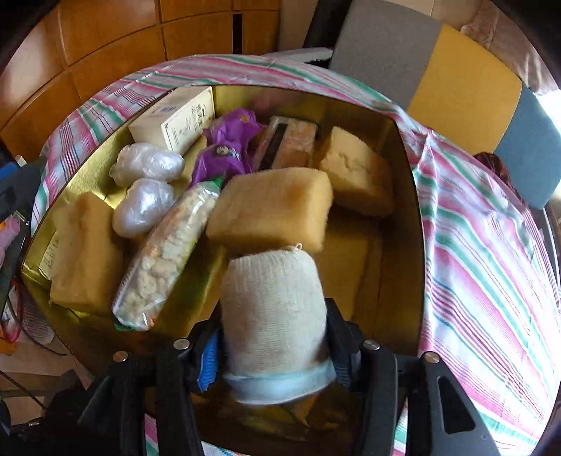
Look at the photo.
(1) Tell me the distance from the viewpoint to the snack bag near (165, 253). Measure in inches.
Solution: 4
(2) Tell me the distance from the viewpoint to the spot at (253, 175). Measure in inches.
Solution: 5
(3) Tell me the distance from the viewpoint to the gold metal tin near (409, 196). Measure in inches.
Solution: 5
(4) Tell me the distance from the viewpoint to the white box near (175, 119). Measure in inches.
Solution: 7
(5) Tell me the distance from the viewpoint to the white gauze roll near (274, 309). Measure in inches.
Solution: 3
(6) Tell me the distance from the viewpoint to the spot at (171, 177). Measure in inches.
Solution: 7
